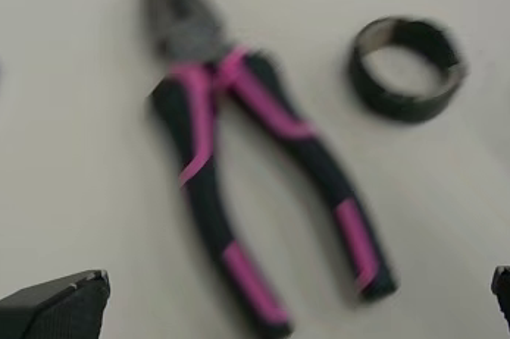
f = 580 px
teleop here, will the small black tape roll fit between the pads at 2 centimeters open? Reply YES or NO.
NO.
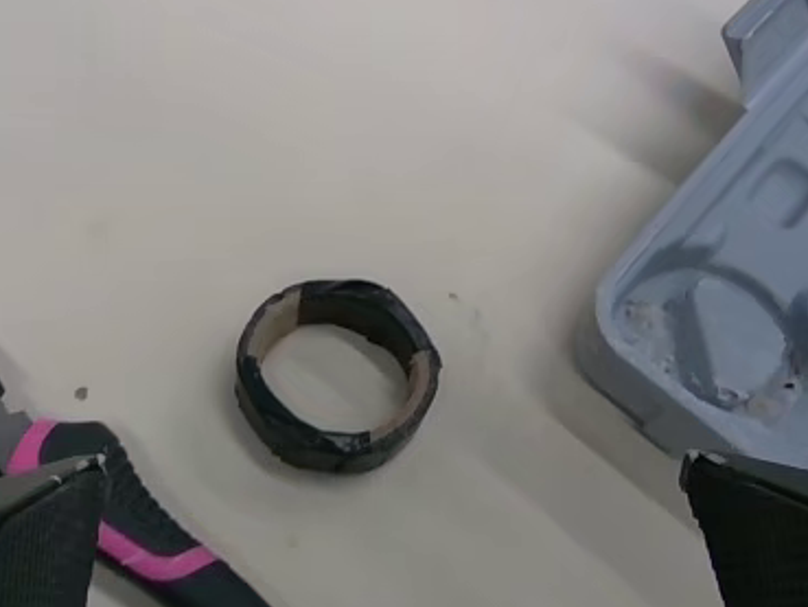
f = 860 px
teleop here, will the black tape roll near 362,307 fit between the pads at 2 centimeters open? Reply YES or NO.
NO.
